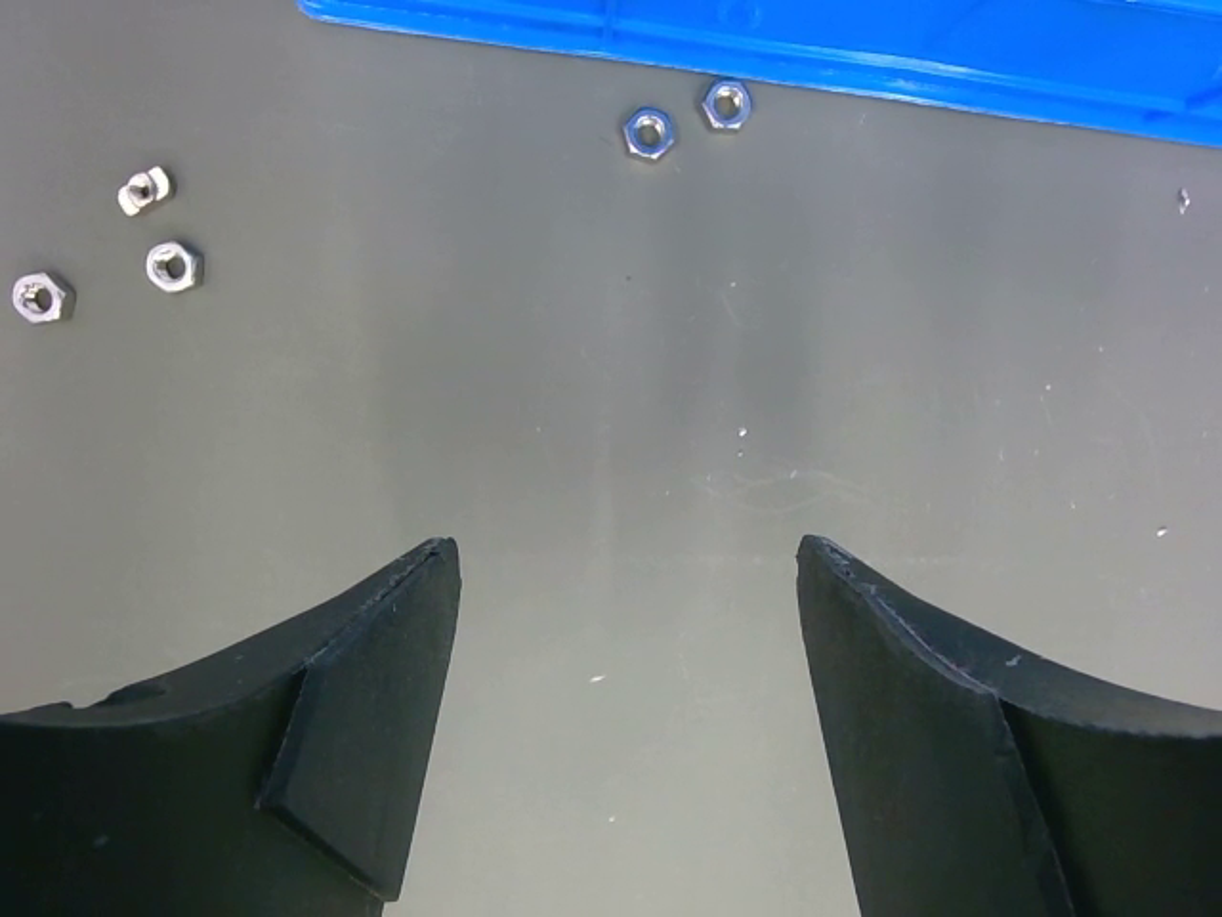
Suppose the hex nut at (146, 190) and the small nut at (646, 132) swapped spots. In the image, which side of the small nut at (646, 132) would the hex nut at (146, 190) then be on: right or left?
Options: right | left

right

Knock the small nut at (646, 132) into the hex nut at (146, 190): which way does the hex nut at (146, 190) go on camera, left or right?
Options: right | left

left

